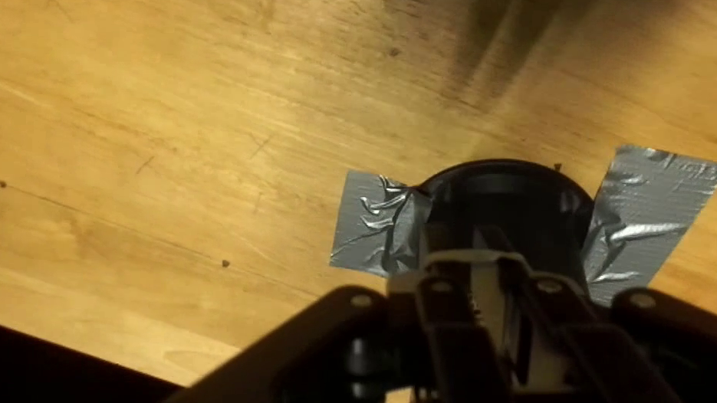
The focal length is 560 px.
From the lens, the point at <454, 192> is about 26 centimetres away.
From the lens, the wooden table @ <97, 96> is about 27 centimetres away.
From the lens, the point at <182, 263> is about 34 centimetres away.
From the lens, the point at <302, 30> is about 23 centimetres away.
From the lens, the point at <561, 301> is about 11 centimetres away.
From the lens, the point at <326, 36> is about 23 centimetres away.
From the wooden table @ <97, 96> to the point at <302, 30> it is 11 centimetres.
